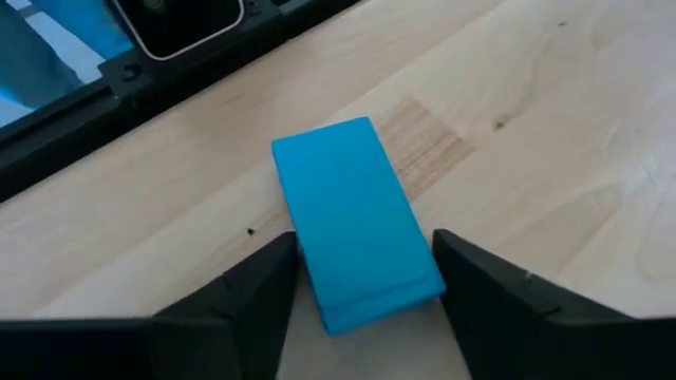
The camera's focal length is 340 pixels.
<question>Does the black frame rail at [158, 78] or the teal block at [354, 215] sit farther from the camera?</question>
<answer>the black frame rail</answer>
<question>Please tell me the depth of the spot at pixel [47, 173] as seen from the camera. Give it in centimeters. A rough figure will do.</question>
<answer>about 13 cm</answer>
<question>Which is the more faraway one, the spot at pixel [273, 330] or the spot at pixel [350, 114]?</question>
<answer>the spot at pixel [350, 114]</answer>
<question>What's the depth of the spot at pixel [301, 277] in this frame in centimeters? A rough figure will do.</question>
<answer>about 10 cm</answer>
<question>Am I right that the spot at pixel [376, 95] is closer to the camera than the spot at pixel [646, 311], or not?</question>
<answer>no</answer>
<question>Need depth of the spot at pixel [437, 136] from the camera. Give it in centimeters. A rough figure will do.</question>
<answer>about 12 cm</answer>
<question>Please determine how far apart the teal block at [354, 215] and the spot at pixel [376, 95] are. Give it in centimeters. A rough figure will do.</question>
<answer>about 6 cm</answer>
